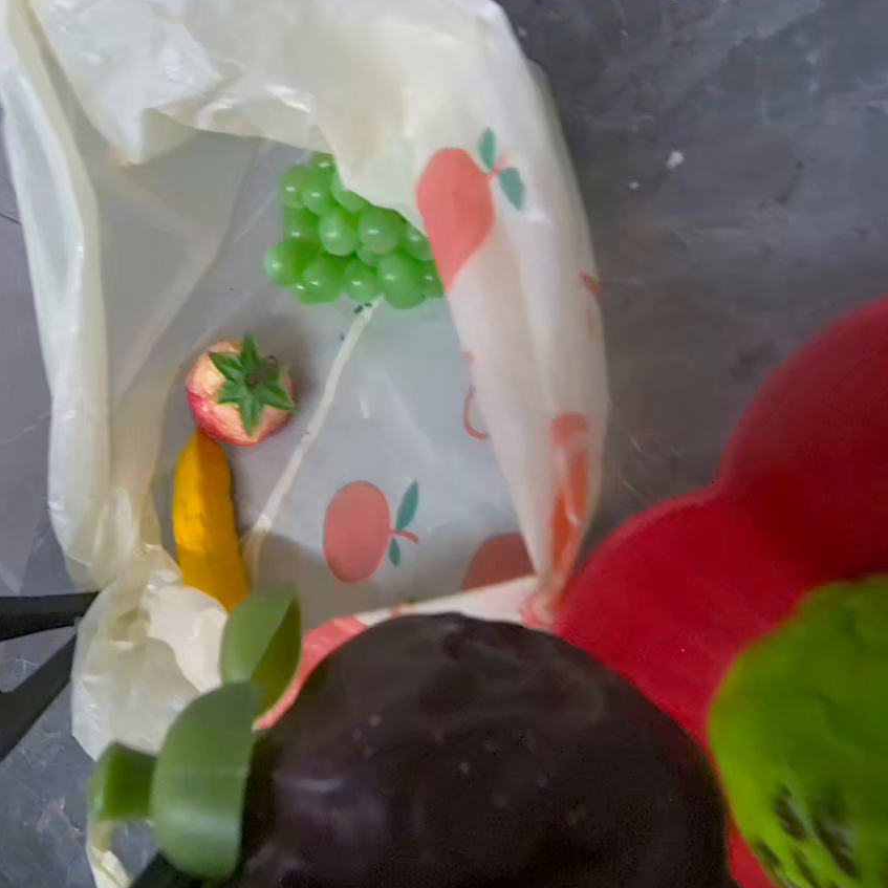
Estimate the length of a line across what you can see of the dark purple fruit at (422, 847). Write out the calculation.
Physical size ≈ 5.0 cm
Opposite edges: (243, 847), (726, 847)
Apparent size = 726 − 243 = 483 px
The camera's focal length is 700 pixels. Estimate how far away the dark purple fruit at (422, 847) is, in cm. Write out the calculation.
Depth = focal length × physical size ÷ apparent size = 700 × 5.0 ÷ 483 = 7.2 cm
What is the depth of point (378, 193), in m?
0.26
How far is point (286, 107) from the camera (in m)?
0.23
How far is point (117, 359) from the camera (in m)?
0.32
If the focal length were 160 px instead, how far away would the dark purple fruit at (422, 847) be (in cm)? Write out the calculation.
Depth = focal length × physical size ÷ apparent size = 160 × 5.0 ÷ 483 = 1.7 cm
